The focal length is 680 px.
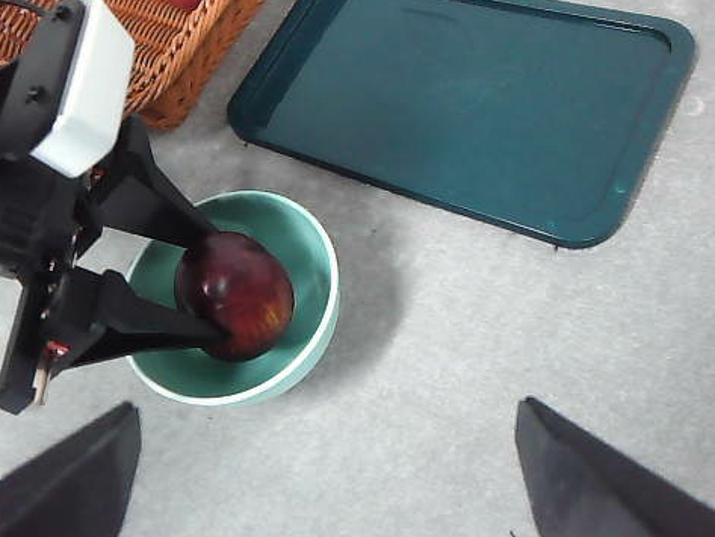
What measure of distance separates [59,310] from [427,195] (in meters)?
0.22

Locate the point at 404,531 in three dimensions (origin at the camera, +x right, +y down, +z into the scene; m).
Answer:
(0.022, 0.126, 0.331)

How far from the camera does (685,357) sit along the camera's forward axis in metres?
0.34

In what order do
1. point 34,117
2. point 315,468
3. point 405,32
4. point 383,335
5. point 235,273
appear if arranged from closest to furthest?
point 34,117 < point 235,273 < point 315,468 < point 383,335 < point 405,32

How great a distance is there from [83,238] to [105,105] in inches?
3.83

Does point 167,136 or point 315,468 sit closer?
point 315,468

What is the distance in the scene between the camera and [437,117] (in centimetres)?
43.2

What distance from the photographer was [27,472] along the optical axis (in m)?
0.09

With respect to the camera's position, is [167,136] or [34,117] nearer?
[34,117]

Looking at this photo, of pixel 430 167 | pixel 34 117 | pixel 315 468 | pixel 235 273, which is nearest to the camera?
pixel 34 117

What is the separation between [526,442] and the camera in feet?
0.39

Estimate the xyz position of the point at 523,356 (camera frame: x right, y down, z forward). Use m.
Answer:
(0.085, 0.045, 0.356)

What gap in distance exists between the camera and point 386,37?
47.2cm

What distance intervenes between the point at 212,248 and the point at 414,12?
24.6 cm

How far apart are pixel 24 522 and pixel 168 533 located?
29.9 centimetres

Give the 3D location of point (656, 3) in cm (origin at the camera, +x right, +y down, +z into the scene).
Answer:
(18.7, -16.6, 43.5)

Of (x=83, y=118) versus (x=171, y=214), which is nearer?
(x=83, y=118)

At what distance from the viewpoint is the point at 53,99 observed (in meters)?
0.22

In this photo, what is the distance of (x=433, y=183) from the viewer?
410 millimetres

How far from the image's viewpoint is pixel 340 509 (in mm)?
342

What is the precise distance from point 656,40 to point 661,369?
20.6cm

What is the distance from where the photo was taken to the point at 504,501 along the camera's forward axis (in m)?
0.33

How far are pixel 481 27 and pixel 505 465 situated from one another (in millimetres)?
283
